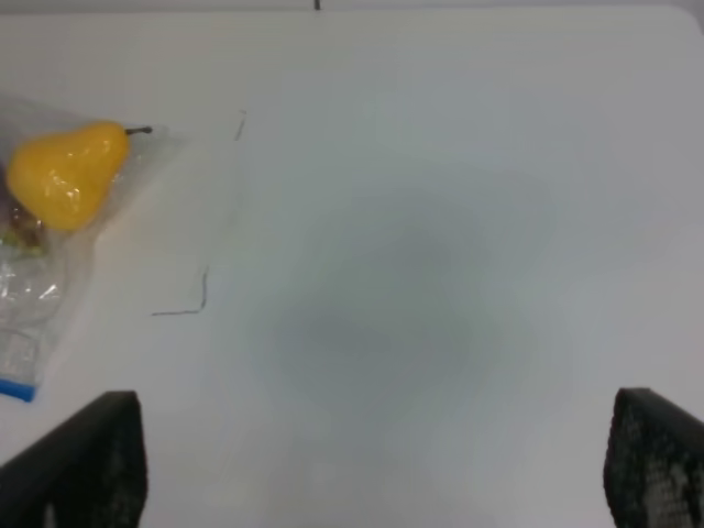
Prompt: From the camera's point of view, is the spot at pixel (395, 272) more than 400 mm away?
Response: Yes.

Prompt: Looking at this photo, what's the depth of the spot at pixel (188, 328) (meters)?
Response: Roughly 0.462 m.

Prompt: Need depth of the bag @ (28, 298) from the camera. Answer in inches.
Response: Roughly 19.1 in.

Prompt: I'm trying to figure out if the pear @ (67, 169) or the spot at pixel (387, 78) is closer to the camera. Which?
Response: The pear @ (67, 169).

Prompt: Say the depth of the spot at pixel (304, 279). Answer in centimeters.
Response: Roughly 48.1 cm.

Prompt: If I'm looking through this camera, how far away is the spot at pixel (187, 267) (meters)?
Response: Roughly 0.497 m.

